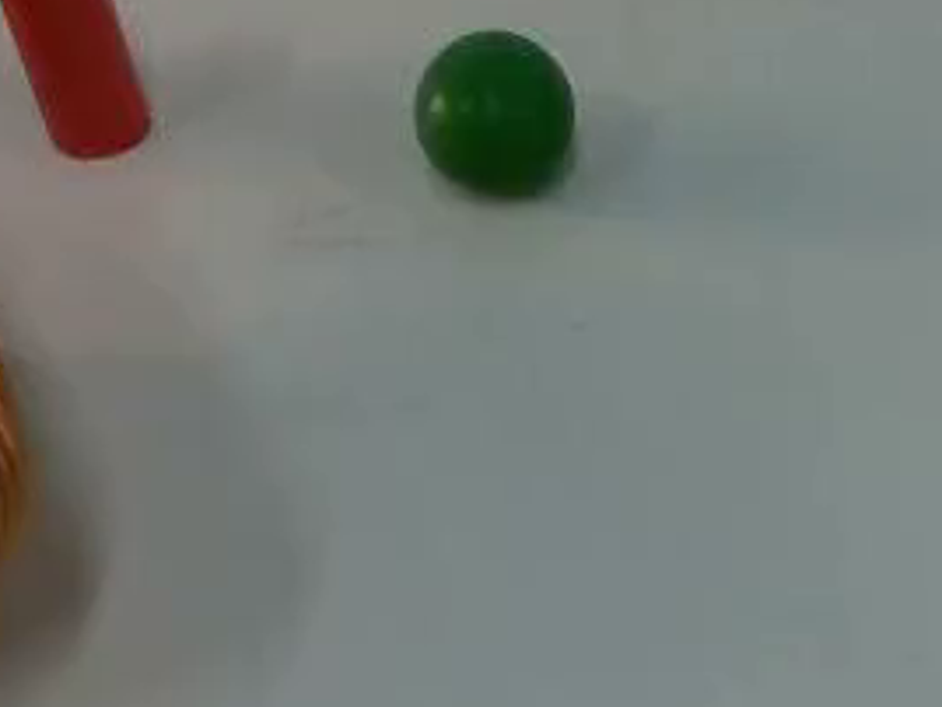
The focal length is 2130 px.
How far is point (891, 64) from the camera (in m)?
0.64
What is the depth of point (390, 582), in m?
0.51
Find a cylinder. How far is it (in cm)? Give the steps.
Location: (71, 36)
Edge pixels: (17, 55), (121, 22)
Apparent size = sqrt((121 - 17)^2 + (55 - 22)^2) = 109 px
Real size: about 2.9 cm
Distance = focal length * real size / apparent size = 2130 * 2.9 / 109 = 56.7 cm
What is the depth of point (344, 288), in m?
0.58
